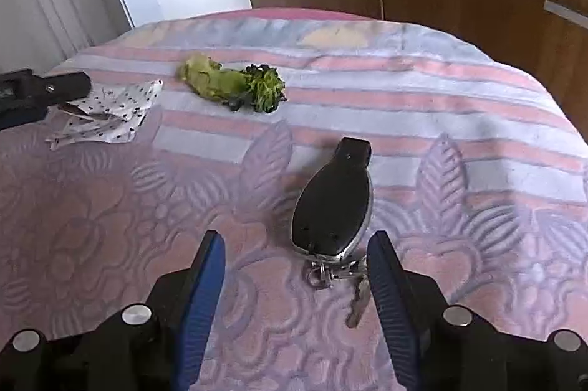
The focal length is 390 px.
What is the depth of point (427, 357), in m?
0.070
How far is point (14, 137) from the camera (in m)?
0.288
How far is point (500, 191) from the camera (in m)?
0.176
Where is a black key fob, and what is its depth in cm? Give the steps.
Location: (332, 207)
Opposite edges: (306, 185), (370, 213)
Size in the image = √((370 - 306)² + (213 - 185)²) = 70 px
Physical size ≈ 3.5 cm
Depth = focal length × physical size / size in the image = 390 × 3.5 / 70 = 19.5 cm
